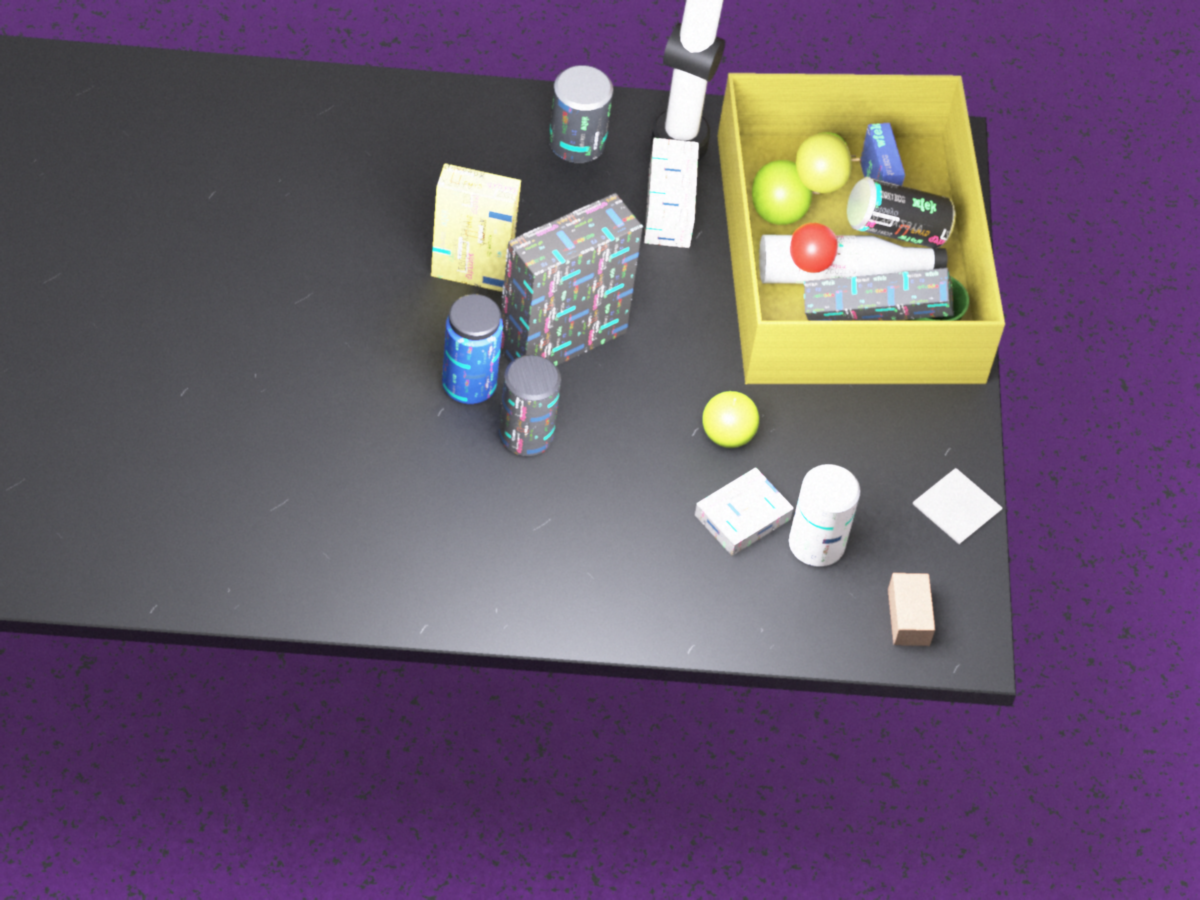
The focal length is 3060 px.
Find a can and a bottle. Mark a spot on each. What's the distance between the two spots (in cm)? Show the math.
Can: pixel (529, 405), depth ~ 356.4 cm
Bottle: pixel (849, 261), depth ~ 379.8 cm
Gap in the image plane ~ 43.3 cm
Depth gap = 379.8 - 356.4 = 23.4 cm
Straight-line distance = sqrt(gap in the image plane**2 + depth gap**2) = sqrt(43.3**2 + 23.4**2) = 49.2 cm
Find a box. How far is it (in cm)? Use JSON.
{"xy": [881, 155], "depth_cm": 387.6}
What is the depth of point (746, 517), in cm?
359.8
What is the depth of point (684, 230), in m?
3.833
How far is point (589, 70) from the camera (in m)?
3.871
